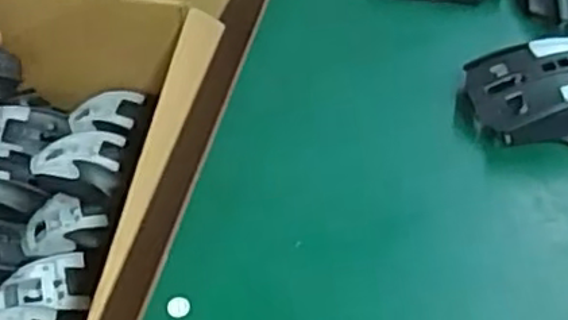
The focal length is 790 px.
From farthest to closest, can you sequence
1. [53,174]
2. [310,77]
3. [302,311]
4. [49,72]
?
[49,72]
[53,174]
[310,77]
[302,311]

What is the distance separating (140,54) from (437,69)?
35.9 cm

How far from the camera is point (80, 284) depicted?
65.1 cm

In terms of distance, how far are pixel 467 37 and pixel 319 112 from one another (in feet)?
0.39

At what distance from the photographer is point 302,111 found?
0.47 m

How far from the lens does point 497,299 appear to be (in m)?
0.39

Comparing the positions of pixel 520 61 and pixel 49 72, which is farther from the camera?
pixel 49 72

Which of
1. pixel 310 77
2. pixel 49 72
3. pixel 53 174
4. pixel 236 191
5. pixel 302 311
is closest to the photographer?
pixel 302 311

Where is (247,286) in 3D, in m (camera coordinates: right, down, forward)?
(-0.018, 0.062, 0.390)

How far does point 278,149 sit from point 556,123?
0.524ft

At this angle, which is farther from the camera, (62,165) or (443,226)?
(62,165)

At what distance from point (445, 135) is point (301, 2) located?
15.0cm

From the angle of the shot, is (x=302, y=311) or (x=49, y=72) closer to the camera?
(x=302, y=311)

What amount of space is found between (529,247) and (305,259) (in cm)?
11.6

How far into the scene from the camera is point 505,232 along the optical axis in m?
0.42

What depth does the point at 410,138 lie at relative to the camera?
459mm

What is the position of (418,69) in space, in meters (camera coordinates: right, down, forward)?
(0.085, -0.057, 0.494)

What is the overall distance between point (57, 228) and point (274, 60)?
30.3 cm

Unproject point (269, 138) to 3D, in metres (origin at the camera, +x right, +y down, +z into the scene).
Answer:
(-0.009, -0.013, 0.455)

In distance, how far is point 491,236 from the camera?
416 mm

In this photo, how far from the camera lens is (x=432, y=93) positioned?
0.48m

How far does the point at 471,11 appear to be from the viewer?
52.9 cm

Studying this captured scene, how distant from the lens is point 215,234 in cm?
40.9
